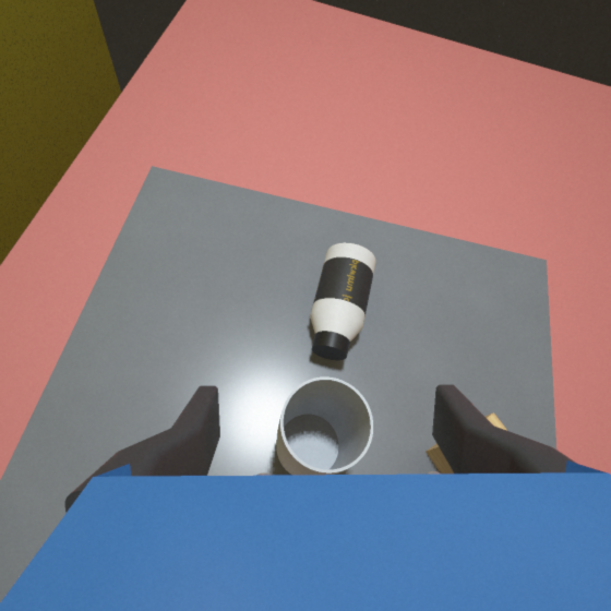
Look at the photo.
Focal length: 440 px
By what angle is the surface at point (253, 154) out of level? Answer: 0°
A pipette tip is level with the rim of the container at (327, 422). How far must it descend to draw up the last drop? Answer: 9.2 cm
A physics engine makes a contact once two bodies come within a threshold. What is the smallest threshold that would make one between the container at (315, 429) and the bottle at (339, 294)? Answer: 4.5 cm
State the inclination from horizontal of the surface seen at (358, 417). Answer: 89°
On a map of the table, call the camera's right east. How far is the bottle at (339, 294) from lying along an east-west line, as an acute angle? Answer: 76°
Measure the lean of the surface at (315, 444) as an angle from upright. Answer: 90°
